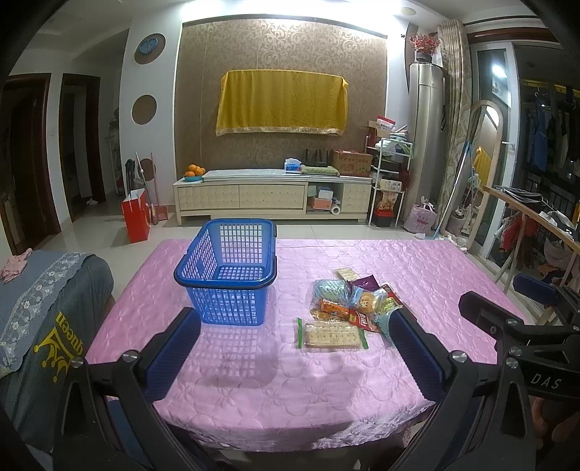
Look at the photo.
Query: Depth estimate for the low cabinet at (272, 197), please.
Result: 1.79 m
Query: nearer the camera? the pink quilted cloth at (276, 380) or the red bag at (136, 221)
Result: The pink quilted cloth
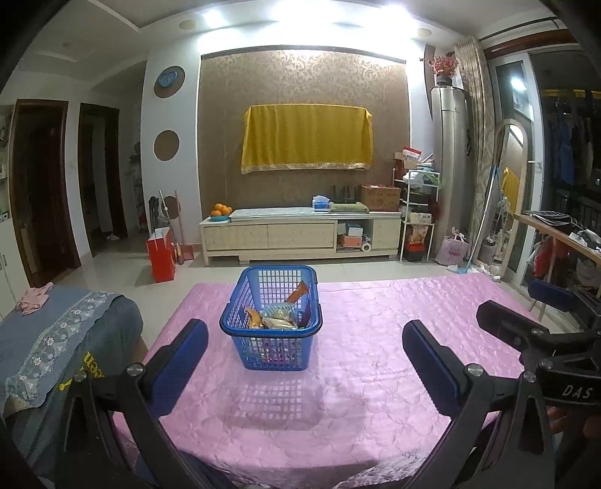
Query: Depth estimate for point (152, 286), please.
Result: 1.51 m
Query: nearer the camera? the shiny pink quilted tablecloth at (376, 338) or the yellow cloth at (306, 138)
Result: The shiny pink quilted tablecloth
